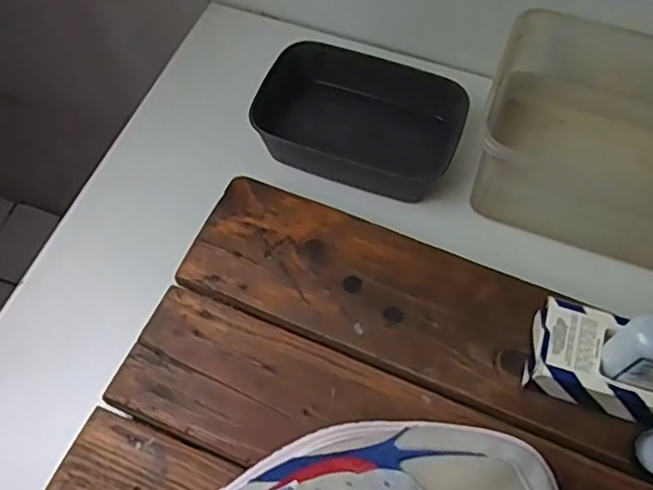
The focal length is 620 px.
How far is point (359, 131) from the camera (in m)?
0.514
